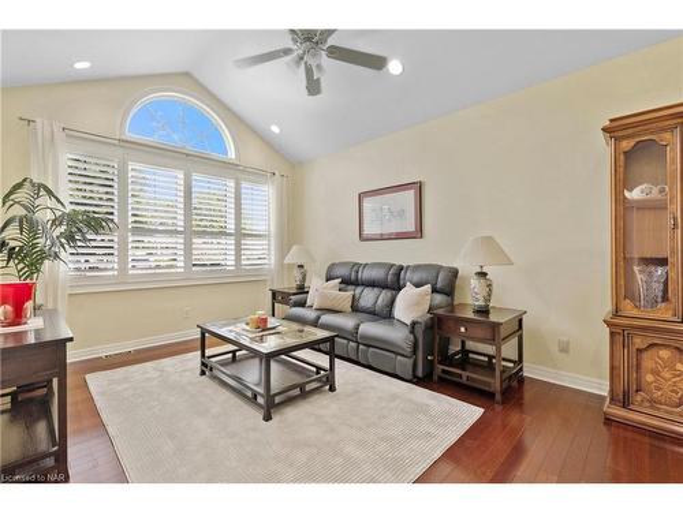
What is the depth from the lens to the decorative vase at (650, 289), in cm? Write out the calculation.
Edges: (651, 263), (651, 308)
Physical size across the view ≈ 30.3 cm
Apparent size = 308 − 263 = 45 px
Focal length ≈ 320 px
Distance from the camera = focal length × physical size ÷ apparent size = 320 × 30.3 ÷ 45 = 215.5 cm
